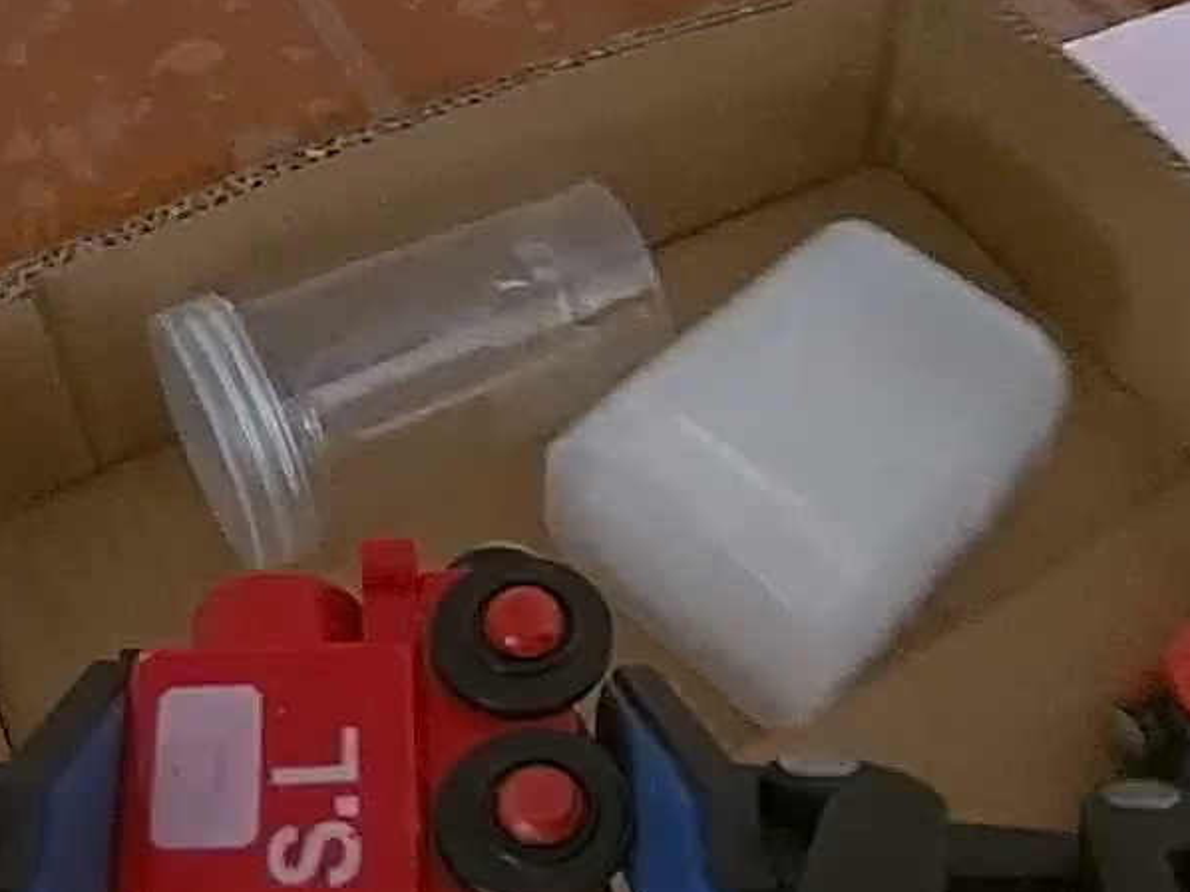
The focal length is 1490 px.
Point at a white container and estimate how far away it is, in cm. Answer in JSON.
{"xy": [796, 468], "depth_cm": 24.3}
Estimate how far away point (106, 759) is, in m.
0.127
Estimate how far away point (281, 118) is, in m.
0.398
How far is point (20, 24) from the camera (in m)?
0.435
